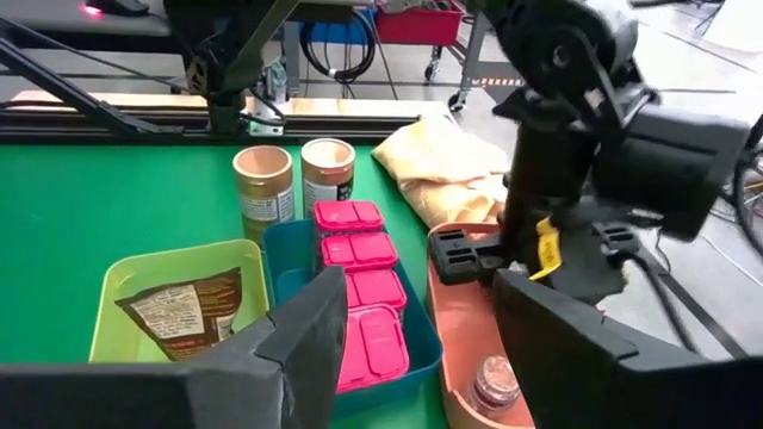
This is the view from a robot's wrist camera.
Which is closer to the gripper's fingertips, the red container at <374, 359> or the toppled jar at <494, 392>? the red container
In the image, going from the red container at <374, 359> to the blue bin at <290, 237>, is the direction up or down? up
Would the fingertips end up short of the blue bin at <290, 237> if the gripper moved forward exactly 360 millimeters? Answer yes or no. no
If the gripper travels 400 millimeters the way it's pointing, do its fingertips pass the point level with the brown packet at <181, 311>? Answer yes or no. yes
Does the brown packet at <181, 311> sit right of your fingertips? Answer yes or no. no
